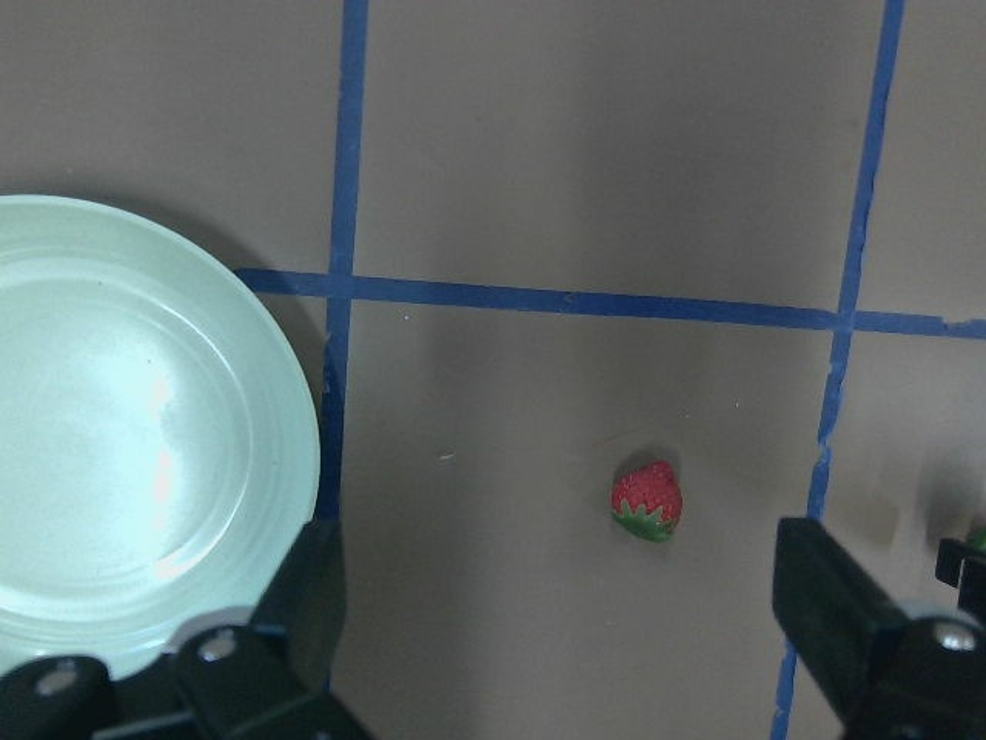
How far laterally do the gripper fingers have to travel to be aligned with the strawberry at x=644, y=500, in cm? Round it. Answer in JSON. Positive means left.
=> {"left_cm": -5}
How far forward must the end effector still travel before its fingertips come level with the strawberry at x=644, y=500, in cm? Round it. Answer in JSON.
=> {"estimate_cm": 15}
